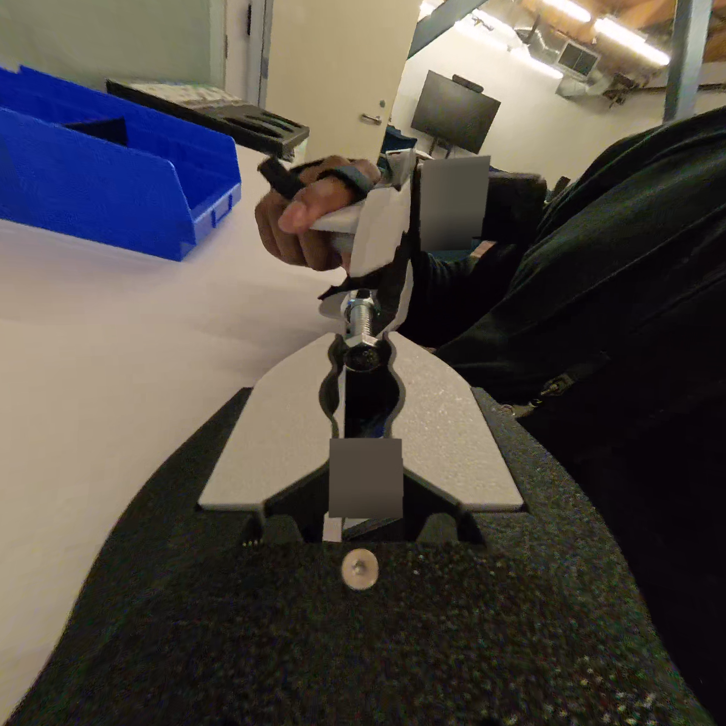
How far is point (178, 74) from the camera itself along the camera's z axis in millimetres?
1242

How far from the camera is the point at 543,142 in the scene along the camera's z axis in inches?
177.78

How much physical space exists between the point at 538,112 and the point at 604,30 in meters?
0.900

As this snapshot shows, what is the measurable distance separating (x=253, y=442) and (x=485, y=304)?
349 millimetres

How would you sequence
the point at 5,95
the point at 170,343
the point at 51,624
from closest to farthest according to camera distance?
the point at 51,624, the point at 170,343, the point at 5,95

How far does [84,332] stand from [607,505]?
34.8 cm

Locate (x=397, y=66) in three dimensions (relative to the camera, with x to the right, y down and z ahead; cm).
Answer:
(23.4, -202.9, 208.6)

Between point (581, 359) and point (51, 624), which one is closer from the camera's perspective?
point (51, 624)

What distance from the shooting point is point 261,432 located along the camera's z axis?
0.080 m

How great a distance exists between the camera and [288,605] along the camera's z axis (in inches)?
1.80

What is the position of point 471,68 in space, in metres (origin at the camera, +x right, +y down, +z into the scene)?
(1.457, -3.945, 4.082)

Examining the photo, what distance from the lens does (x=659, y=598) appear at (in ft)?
0.416

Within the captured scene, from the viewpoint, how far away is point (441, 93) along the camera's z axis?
4.086 m

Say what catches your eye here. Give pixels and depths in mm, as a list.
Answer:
- blue bin [118, 165]: 262 mm
- white tabletop [118, 334]: 237 mm

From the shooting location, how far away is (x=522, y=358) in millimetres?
209

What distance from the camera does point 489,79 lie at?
163.20 inches

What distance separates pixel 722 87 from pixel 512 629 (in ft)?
19.604

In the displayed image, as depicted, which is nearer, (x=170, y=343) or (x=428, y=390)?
(x=428, y=390)
